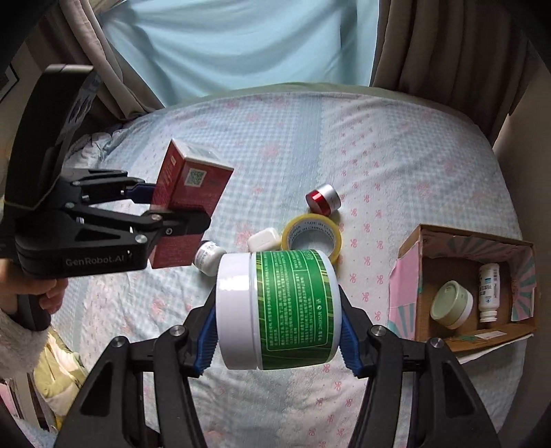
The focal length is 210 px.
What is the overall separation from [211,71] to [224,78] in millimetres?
69

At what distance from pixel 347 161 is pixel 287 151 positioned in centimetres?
13.2

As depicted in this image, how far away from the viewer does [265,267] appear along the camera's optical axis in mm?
102

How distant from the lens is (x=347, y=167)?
0.400 metres

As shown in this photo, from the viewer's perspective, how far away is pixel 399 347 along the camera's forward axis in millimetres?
63

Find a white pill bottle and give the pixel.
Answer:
(489, 293)

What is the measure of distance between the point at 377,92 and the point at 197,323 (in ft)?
2.321

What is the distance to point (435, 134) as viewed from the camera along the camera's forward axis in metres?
0.395

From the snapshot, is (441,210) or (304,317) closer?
(304,317)

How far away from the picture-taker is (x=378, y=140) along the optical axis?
413mm

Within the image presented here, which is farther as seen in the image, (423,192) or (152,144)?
(152,144)

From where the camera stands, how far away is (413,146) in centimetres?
39.1

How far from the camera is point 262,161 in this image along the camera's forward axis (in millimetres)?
442

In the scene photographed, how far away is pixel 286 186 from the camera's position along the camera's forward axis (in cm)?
40.6

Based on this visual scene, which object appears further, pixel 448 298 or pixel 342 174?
pixel 342 174

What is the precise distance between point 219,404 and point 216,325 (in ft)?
0.996

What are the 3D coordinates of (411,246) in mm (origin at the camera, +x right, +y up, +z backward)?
(191, -20, -251)

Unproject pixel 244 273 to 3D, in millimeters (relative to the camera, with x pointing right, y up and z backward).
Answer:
(-14, -19, -99)
